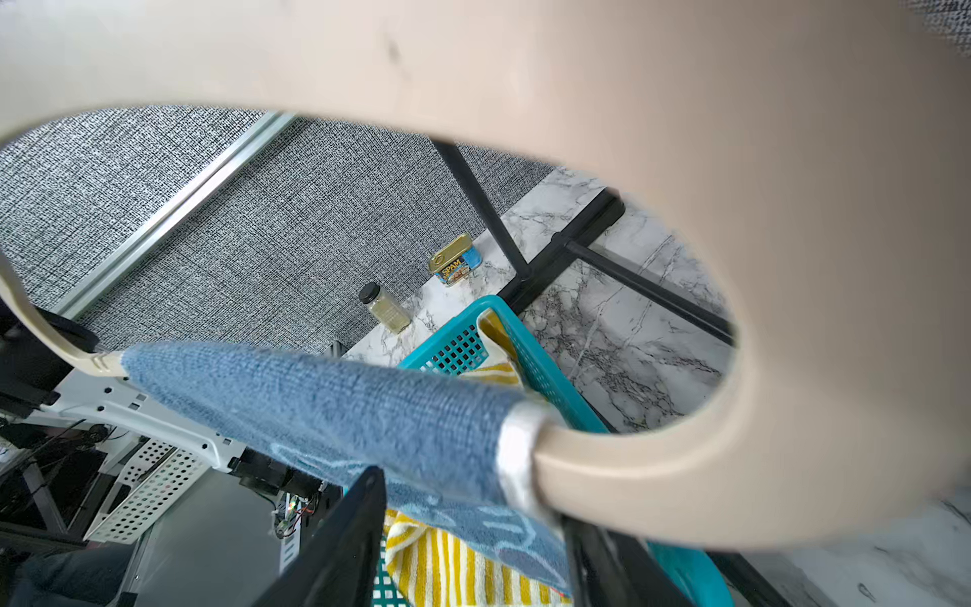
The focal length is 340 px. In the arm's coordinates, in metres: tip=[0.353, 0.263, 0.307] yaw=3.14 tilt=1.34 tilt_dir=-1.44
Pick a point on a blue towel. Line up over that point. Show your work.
Blue towel: pixel (379, 412)
Where the gripper would land: (475, 488)
Gap right in the image ≈ -0.008 m
Gap up in the image ≈ 0.007 m
Image right, in the arm's axes = (cos(yaw), sin(yaw)) = (cos(3.14), sin(3.14)) = (-1.000, 0.002)
Image up, in the arm's axes = (-sin(yaw), cos(yaw)) = (-0.002, -1.000)
Move = gap right × image right + gap up × image up = -0.008 × (-1.000, 0.002) + 0.007 × (-0.002, -1.000) = (0.008, -0.007) m
Target = tip + move = (0.353, 0.263) + (0.008, -0.007) = (0.361, 0.256) m
Length of the move = √(0.008² + (-0.007)²) = 0.011 m
Lined up already (within 0.02 m)? 0.011 < 0.02, so yes
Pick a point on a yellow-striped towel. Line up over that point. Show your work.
Yellow-striped towel: pixel (440, 572)
Where the gripper would land: (475, 488)
Gap right in the image ≈ -0.175 m
Gap up in the image ≈ 0.038 m (measured in the arm's xy plane; from this camera angle, the point appears below the landing spot)
Image right, in the arm's axes = (cos(yaw), sin(yaw)) = (cos(3.14), sin(3.14)) = (-1.000, 0.002)
Image up, in the arm's axes = (-sin(yaw), cos(yaw)) = (-0.002, -1.000)
Move = gap right × image right + gap up × image up = -0.175 × (-1.000, 0.002) + 0.038 × (-0.002, -1.000) = (0.175, -0.038) m
Target = tip + move = (0.353, 0.263) + (0.175, -0.038) = (0.528, 0.225) m
Length of the move = √(0.175² + (-0.038)²) = 0.179 m
Lined up already (within 0.02 m)? 0.179 ≥ 0.02, so no
